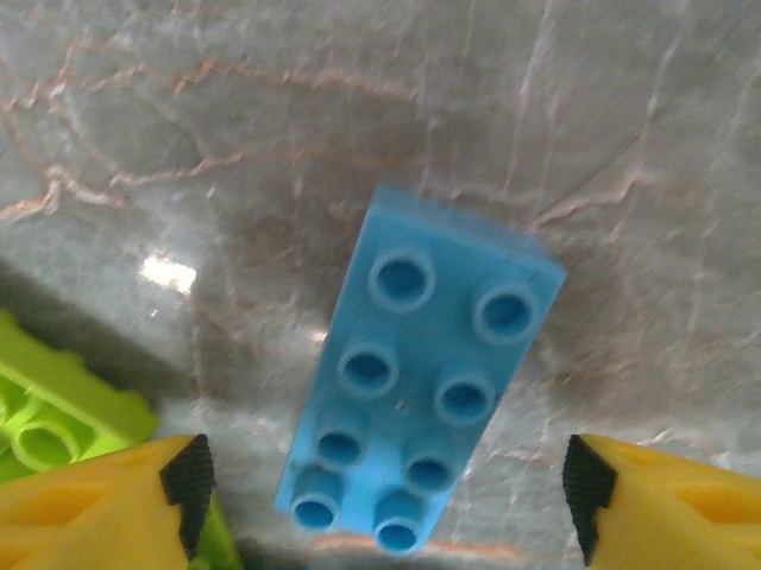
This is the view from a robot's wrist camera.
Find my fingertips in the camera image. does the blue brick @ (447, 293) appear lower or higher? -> Higher.
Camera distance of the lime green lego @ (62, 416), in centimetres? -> Approximately 9.5cm.
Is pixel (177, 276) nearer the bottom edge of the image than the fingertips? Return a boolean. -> False.
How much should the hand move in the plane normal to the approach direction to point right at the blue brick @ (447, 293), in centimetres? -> Right: 0.9cm, up: 4.0cm.
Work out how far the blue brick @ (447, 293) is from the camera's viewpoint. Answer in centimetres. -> Approximately 7.1cm.
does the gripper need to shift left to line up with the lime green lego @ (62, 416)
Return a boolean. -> True
